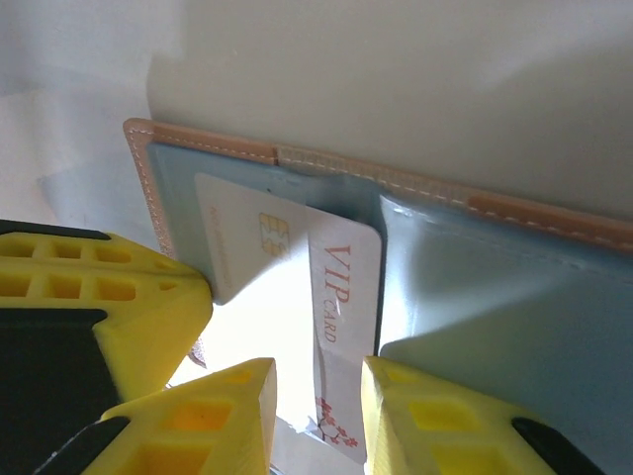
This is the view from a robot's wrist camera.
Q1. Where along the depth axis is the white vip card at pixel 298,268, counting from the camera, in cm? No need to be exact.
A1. Maybe 10 centimetres.

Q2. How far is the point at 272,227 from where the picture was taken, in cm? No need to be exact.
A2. Roughly 9 centimetres.

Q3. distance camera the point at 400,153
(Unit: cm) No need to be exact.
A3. I'd estimate 7 centimetres.

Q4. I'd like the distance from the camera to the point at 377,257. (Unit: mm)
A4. That's 80 millimetres.

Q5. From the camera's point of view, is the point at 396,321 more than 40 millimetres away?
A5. Yes

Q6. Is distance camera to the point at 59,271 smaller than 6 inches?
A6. Yes

